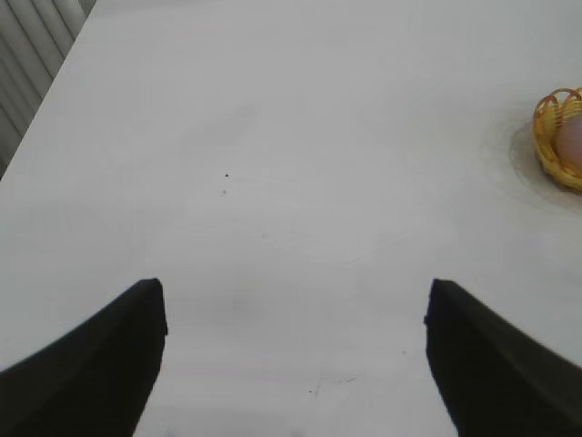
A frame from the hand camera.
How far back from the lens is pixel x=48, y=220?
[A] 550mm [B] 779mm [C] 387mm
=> [C]
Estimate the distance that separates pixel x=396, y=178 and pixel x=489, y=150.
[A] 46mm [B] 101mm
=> [B]
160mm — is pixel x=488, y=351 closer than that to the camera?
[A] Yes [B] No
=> [A]
